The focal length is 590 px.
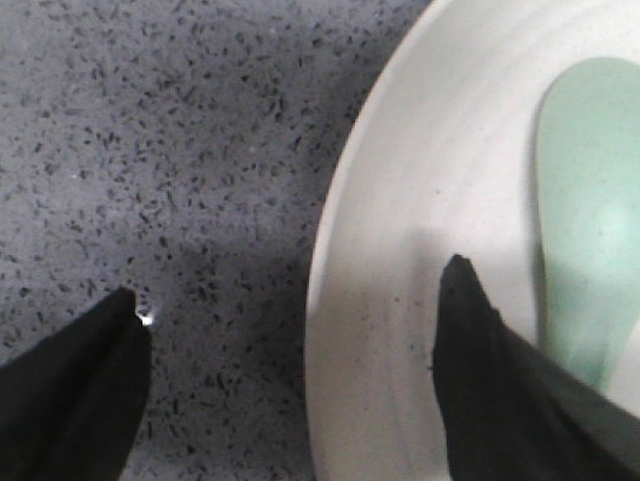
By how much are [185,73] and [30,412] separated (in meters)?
0.099

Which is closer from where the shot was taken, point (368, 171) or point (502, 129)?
point (368, 171)

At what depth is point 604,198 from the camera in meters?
0.143

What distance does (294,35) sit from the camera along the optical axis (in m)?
0.151

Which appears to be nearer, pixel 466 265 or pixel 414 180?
pixel 466 265

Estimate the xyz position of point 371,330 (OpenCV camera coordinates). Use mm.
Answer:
(12, 21, 142)

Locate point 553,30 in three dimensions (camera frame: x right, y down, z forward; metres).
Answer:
(0.057, -0.052, 0.145)

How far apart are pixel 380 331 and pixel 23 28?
0.387ft

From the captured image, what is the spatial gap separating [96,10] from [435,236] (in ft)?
0.342

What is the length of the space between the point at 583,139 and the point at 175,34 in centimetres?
10.5

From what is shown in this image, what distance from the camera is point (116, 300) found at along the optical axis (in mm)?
103

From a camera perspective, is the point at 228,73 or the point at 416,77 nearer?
the point at 416,77

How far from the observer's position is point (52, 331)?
0.484ft

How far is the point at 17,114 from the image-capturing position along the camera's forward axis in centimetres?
14.7

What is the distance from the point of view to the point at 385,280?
5.69 inches

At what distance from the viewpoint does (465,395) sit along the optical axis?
0.105 m

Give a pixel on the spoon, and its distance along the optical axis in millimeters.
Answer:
(608,213), 143 millimeters

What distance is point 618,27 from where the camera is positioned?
5.81 inches
